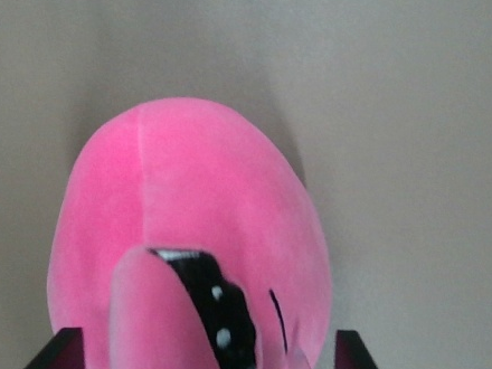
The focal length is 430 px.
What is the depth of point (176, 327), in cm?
14.3
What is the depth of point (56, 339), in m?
0.140
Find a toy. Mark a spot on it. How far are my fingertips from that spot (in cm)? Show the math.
Where the fingertips would meet: at (211, 357), depth ≈ 16.4 cm
Toy: at (179, 211), depth ≈ 16.4 cm
Ahead = object depth - fingertip depth = 16.4 - 16.4 = 0.0 cm
Right of the fingertips ≈ -1.2 cm
Down from the fingertips ≈ -5.5 cm
Distance = √(ahead² + right² + down²) = √(0.0² + (-1.2)² + (-5.5)²) = 5.6 cm
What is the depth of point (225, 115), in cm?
19.3
